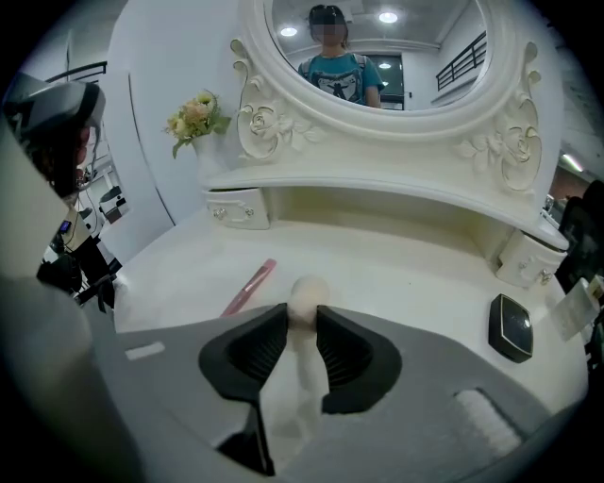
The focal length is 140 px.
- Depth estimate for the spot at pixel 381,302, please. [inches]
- 5.0 in.
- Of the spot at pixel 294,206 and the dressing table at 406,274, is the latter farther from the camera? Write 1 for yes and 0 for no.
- 0
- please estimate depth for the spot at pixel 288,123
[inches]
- 9.4 in.
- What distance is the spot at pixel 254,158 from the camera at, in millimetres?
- 314 mm.
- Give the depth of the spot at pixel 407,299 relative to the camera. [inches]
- 4.8 in.
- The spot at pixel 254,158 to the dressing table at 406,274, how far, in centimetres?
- 38.1 cm.
